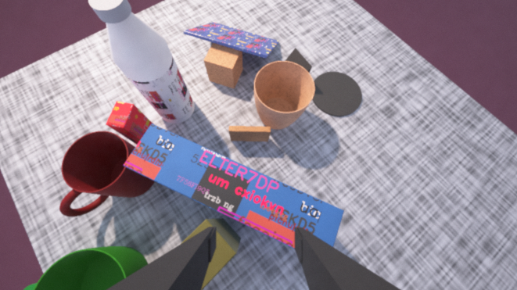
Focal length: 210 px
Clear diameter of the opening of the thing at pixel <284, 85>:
0.082 m
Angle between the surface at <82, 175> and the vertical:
1°
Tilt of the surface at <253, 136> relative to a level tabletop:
90°
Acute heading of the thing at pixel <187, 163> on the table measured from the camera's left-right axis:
24°
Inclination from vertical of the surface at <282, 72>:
4°
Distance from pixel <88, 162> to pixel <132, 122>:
0.084 m
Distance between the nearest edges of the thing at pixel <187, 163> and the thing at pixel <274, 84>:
0.088 m
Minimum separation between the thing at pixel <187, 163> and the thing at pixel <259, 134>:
0.050 m
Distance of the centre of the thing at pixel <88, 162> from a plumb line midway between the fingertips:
0.200 m
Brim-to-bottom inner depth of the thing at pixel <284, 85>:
0.080 m
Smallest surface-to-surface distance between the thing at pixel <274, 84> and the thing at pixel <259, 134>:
0.007 m
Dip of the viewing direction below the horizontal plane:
71°
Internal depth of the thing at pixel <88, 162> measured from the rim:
0.087 m
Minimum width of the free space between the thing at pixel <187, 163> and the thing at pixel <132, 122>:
0.035 m
